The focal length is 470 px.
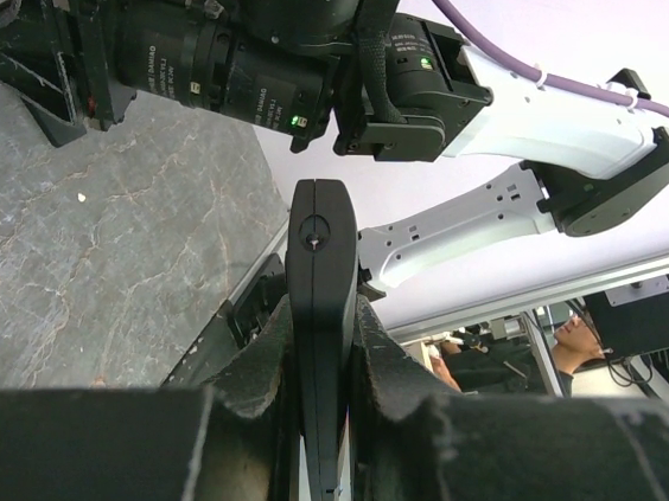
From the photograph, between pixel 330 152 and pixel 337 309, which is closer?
pixel 337 309

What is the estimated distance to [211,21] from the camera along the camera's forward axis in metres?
0.228

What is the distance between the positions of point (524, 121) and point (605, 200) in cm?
14.1

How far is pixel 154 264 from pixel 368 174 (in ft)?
1.653

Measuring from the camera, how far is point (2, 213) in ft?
0.871

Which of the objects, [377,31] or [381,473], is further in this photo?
[377,31]

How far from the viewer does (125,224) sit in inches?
14.54

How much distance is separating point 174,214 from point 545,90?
1.100 ft

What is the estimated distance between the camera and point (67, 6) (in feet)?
0.641

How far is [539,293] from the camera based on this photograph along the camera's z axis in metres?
0.845

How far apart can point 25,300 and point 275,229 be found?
0.468 metres

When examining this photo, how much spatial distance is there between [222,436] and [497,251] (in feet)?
2.796

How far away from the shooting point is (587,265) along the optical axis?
32.68 inches

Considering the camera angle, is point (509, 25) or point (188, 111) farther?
point (509, 25)

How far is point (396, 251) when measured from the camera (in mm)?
486

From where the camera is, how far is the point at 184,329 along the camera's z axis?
0.406 metres

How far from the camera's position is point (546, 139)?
323mm

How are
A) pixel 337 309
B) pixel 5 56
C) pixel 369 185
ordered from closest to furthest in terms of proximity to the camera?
pixel 337 309 → pixel 5 56 → pixel 369 185

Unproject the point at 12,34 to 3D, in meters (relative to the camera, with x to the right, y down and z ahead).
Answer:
(-0.165, -0.111, 0.234)

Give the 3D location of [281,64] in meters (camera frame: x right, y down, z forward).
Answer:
(-0.027, -0.094, 0.232)

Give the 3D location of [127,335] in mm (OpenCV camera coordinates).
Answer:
(-150, 62, 336)

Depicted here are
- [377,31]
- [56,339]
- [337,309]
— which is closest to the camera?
[337,309]

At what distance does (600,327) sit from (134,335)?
0.940m
